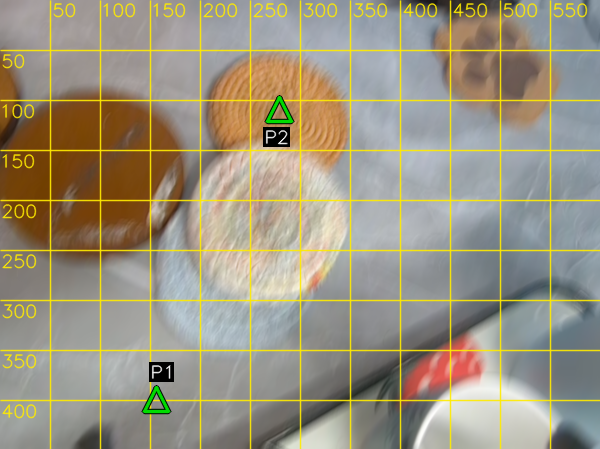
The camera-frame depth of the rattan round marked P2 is 14 in.
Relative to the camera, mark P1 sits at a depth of 11 in.
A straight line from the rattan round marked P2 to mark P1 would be 8 in long.
